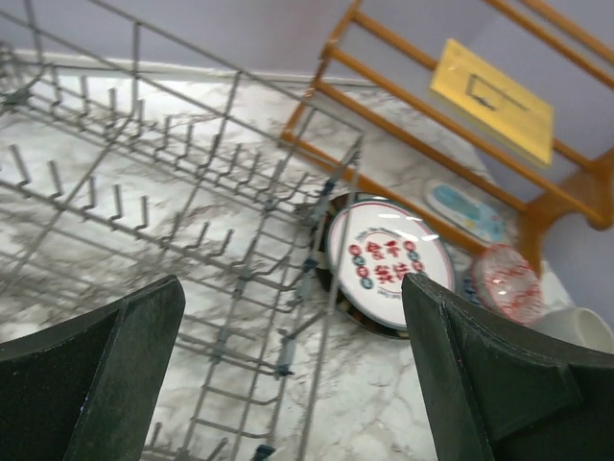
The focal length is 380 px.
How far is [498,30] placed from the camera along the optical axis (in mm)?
779

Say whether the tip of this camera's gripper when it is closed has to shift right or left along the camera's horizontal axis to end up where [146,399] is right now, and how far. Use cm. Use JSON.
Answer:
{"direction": "left", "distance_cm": 4.3}

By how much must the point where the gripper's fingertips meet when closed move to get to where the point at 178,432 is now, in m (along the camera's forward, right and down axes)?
(0.205, -0.118, 0.168)

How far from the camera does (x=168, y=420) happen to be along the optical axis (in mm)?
355

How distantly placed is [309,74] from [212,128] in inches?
10.30

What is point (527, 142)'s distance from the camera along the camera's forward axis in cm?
55.7

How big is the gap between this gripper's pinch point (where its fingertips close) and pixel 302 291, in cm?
23.9

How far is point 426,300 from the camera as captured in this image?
0.396ft

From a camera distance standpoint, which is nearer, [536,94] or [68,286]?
[68,286]

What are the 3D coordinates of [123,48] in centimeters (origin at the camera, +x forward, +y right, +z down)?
(54.4, -27.4, -27.3)

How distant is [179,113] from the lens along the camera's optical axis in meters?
0.55

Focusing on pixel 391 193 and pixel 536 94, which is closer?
pixel 391 193

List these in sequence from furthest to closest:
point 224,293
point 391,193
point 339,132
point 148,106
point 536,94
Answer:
point 536,94 → point 339,132 → point 391,193 → point 148,106 → point 224,293

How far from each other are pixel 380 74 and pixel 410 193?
0.722 ft

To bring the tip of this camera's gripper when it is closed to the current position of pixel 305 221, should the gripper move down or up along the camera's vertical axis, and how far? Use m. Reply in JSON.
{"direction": "up", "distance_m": 0.037}

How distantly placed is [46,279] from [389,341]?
1.308 ft

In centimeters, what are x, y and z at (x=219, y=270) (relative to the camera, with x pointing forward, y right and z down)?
(45.0, -10.9, 4.2)

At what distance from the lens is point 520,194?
0.75 meters

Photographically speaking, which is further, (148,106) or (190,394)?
(148,106)

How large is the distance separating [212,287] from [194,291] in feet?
0.07

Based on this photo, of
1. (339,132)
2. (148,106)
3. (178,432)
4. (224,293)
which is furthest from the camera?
(339,132)

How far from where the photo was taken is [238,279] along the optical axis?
17.42 inches

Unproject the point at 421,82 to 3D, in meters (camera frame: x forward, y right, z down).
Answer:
(0.568, 0.169, -0.233)

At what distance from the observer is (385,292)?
0.50 metres

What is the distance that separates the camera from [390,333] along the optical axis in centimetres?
45.1

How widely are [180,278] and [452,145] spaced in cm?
61.8

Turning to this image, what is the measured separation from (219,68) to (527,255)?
63.0 centimetres
